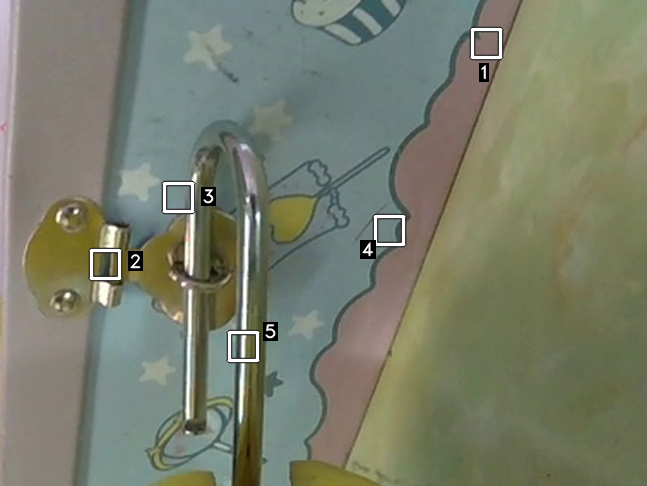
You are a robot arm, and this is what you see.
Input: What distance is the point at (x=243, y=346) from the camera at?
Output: 90 mm
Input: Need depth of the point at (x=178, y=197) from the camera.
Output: 109 mm
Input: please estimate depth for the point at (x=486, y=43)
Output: 112 mm
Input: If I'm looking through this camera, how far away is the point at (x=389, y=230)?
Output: 126 mm
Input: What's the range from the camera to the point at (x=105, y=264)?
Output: 109 mm
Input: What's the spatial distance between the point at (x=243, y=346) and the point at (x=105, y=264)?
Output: 33 mm
